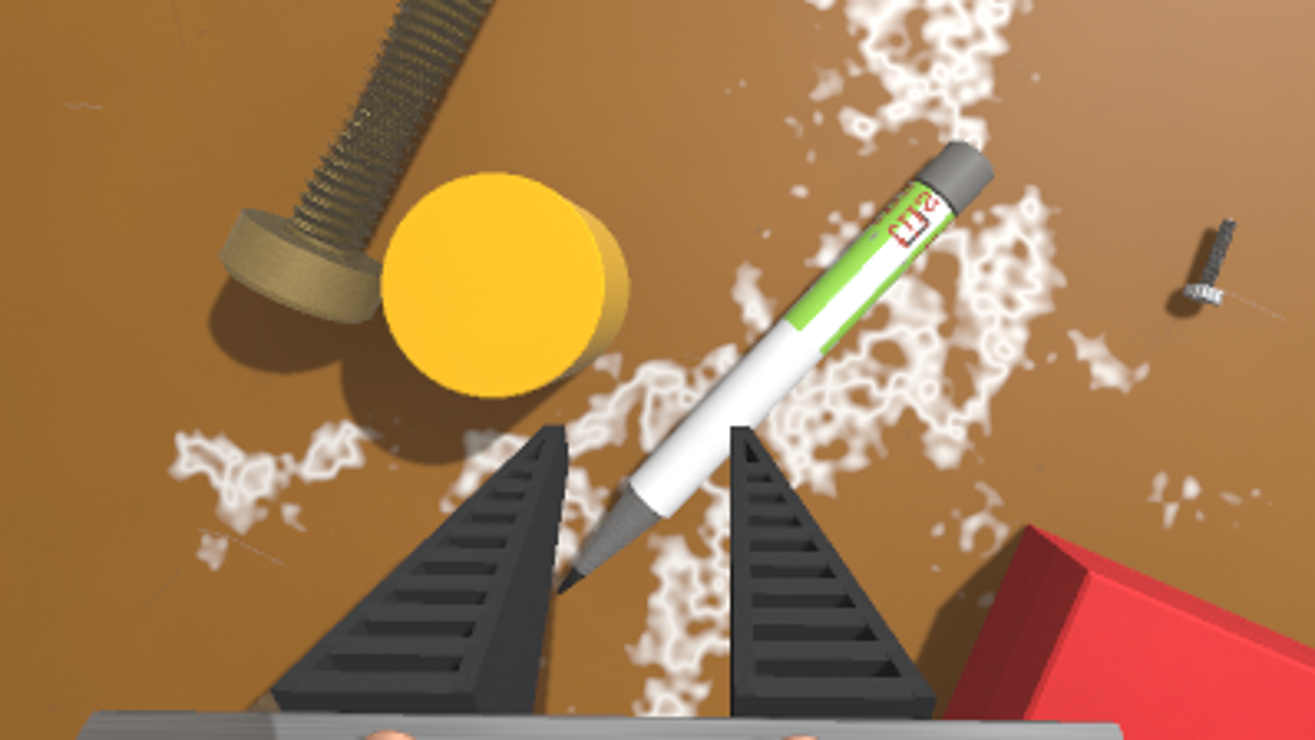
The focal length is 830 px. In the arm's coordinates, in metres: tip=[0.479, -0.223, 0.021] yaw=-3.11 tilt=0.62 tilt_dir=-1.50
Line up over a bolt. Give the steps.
Bolt: pixel (391, 104)
Spot straight below the gripper: (681, 394)
Gap right in the picture ≈ -0.057 m
Gap up in the picture ≈ 0.058 m
Picture right, in the arm's axes = (cos(yaw), sin(yaw)) = (cos(-3.11), sin(-3.11)) = (-1.000, -0.032)
Picture up, in the arm's axes = (-sin(yaw), cos(yaw)) = (0.032, -1.000)
Move = gap right × picture right + gap up × picture up = -0.057 × (-1.000, -0.032) + 0.058 × (0.032, -1.000) = (0.059, -0.056) m
New position = tip + move = (0.479, -0.223) + (0.059, -0.056) = (0.538, -0.279) m
Length of the move = √(0.059² + (-0.056)²) = 0.081 m
Lined up before the move (within 0.02 m)? 0.081 ≥ 0.02, so no
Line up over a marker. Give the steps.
Marker: pixel (791, 348)
Spot straight below the gripper: (681, 394)
Gap right in the picture ≈ 0.023 m
Gap up in the picture ≈ 0.010 m
Picture right, in the arm's axes = (cos(yaw), sin(yaw)) = (cos(-3.11), sin(-3.11)) = (-1.000, -0.032)
Picture up, in the arm's axes = (-sin(yaw), cos(yaw)) = (0.032, -1.000)
Move = gap right × picture right + gap up × picture up = 0.023 × (-1.000, -0.032) + 0.010 × (0.032, -1.000) = (-0.023, -0.011) m
New position = tip + move = (0.479, -0.223) + (-0.023, -0.011) = (0.456, -0.234) m
Length of the move = √((-0.023)² + (-0.011)²) = 0.025 m
Lined up before the move (within 0.02 m)? 0.025 ≥ 0.02, so no
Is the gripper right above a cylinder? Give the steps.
Cylinder: pixel (500, 285)
Spot straight below the gripper: (681, 394)
Gap right in the picture ≈ -0.030 m
Gap up in the picture ≈ 0.022 m
Picture right, in the arm's axes = (cos(yaw), sin(yaw)) = (cos(-3.11), sin(-3.11)) = (-1.000, -0.032)
Picture up, in the arm's axes = (-sin(yaw), cos(yaw)) = (0.032, -1.000)
Move = gap right × picture right + gap up × picture up = -0.030 × (-1.000, -0.032) + 0.022 × (0.032, -1.000) = (0.031, -0.021) m
New position = tip + move = (0.479, -0.223) + (0.031, -0.021) = (0.510, -0.244) m
Length of the move = √(0.031² + (-0.021)²) = 0.037 m
Lined up (within 0.02 m)? 0.037 ≥ 0.02, so no
